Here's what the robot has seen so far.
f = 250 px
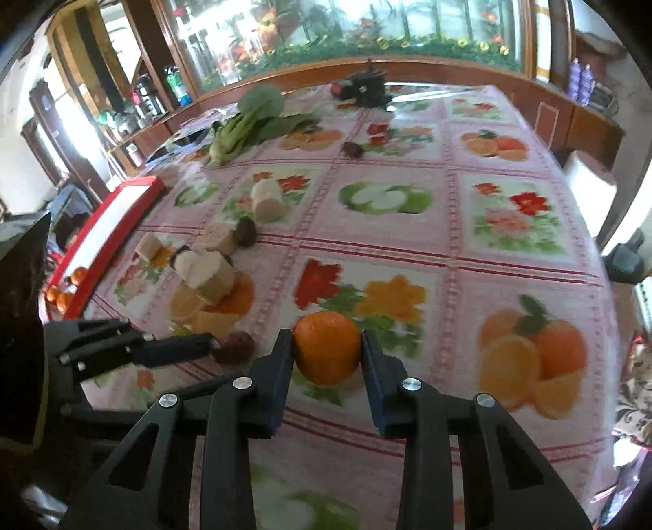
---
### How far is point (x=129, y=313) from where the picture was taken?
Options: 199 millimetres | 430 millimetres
199 millimetres

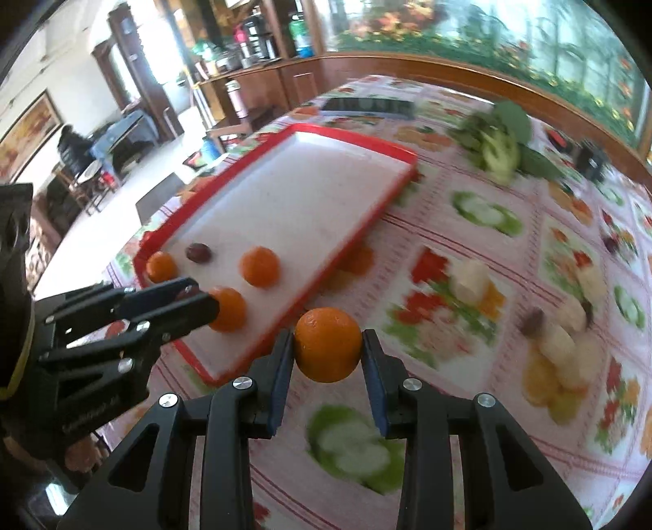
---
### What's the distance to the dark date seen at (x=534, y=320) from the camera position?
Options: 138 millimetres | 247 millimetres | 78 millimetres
138 millimetres

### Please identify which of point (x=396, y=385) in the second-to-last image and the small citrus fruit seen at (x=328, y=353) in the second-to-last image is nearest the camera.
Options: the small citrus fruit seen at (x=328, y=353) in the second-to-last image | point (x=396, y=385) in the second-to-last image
point (x=396, y=385) in the second-to-last image

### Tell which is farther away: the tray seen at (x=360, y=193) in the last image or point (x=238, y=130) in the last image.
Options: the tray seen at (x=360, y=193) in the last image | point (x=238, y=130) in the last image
point (x=238, y=130) in the last image

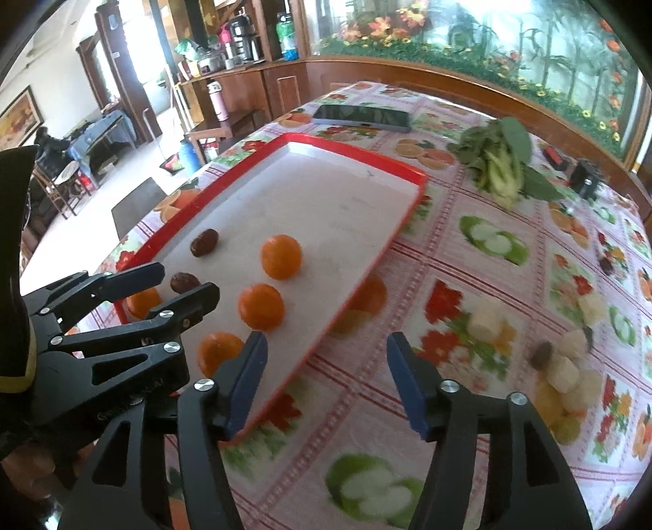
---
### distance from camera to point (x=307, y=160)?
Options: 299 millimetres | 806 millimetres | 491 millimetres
299 millimetres

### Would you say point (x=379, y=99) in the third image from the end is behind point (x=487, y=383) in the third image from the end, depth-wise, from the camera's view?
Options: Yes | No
Yes

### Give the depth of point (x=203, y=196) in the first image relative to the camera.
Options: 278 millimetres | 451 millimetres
278 millimetres

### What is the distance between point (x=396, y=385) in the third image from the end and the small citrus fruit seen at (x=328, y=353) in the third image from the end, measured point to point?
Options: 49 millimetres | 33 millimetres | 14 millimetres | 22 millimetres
33 millimetres

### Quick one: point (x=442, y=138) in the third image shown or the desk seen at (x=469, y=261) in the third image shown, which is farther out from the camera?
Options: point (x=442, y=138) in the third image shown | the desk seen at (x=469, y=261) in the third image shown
point (x=442, y=138) in the third image shown

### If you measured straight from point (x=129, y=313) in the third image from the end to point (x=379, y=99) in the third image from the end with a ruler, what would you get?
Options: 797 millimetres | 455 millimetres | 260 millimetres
455 millimetres

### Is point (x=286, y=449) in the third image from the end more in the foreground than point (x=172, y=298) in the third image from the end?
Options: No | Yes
Yes

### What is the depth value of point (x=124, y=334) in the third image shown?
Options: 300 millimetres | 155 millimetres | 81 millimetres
81 millimetres

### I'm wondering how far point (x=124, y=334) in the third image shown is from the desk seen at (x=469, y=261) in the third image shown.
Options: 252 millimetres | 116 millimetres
252 millimetres

